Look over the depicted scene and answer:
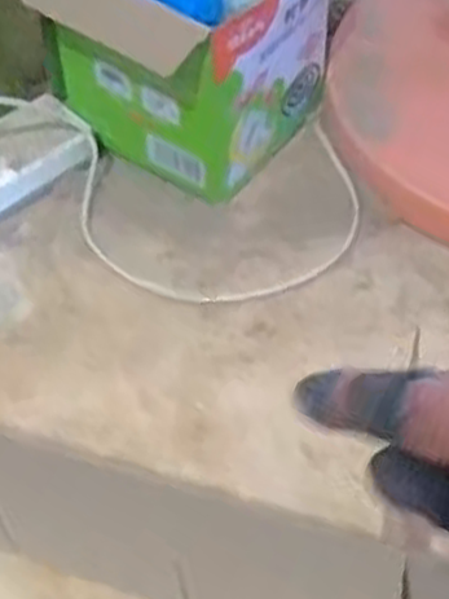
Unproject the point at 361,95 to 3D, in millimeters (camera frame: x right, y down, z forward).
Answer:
(100, -149, 723)

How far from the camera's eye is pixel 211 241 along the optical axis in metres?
0.648

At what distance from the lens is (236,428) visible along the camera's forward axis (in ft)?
1.810

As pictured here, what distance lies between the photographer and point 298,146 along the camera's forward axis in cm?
69.3

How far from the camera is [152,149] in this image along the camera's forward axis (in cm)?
66.8

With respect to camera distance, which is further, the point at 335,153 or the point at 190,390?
the point at 335,153

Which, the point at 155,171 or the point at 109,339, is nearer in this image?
the point at 109,339

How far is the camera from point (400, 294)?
614mm

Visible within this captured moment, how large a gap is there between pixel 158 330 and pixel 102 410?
6.5 centimetres

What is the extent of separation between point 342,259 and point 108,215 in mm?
157

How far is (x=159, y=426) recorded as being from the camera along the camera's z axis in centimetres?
55.4

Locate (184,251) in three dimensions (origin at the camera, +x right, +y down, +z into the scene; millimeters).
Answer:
(-25, -31, 643)

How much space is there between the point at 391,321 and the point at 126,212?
189mm

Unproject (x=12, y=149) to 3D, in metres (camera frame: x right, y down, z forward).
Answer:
(-0.137, -0.097, 0.660)

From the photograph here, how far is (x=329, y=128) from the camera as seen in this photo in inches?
27.25

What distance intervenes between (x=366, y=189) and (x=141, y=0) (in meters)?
0.187

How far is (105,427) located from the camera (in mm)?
555

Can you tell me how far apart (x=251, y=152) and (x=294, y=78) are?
0.185 ft

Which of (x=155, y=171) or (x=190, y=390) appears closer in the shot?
(x=190, y=390)

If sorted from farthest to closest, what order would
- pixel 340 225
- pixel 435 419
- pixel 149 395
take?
pixel 340 225
pixel 149 395
pixel 435 419

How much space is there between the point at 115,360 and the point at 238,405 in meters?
0.079

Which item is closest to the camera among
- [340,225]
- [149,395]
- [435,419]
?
[435,419]

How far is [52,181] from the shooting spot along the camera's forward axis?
665 millimetres
